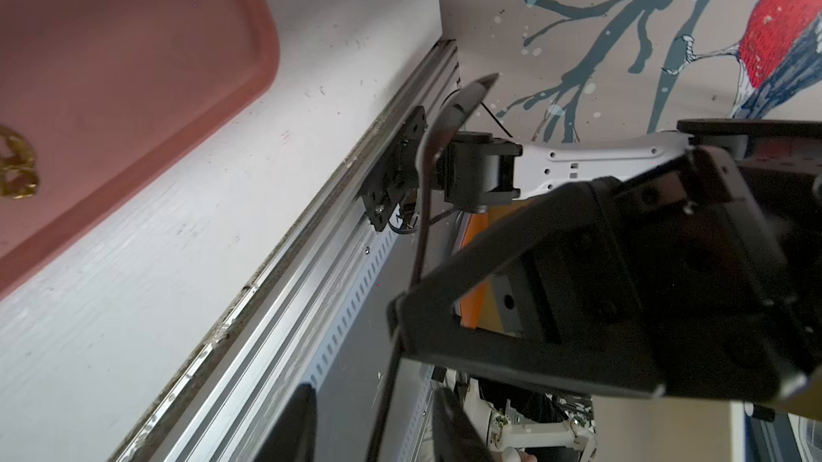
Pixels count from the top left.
Give the depth of the pink tray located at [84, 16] relative to the camera. Measure in cm.

roughly 16.4 cm

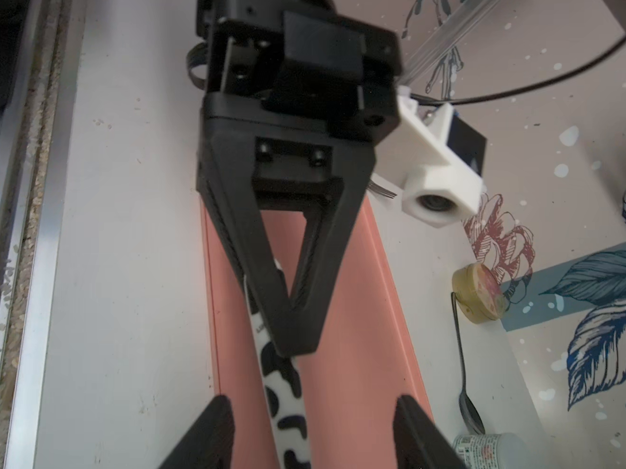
Give the depth of the pink tray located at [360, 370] relative to the camera. Measure in cm.

roughly 37.3 cm

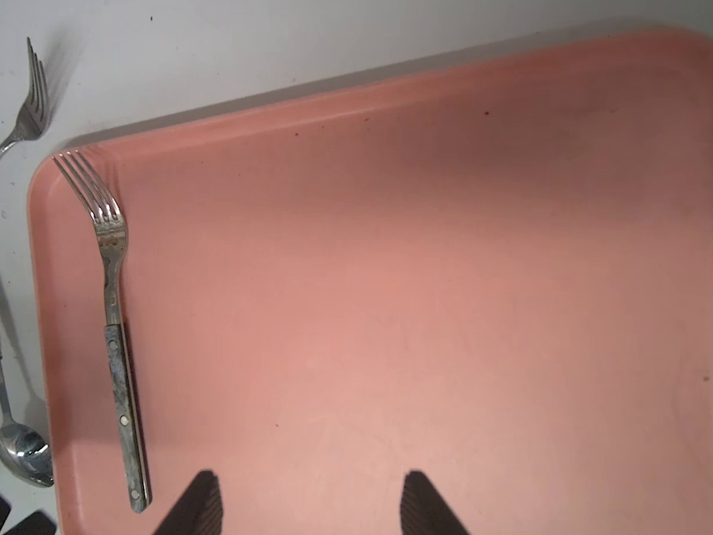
Give the depth of the spoon located at [20, 445] relative to the camera. Measure in cm.

roughly 29.6 cm

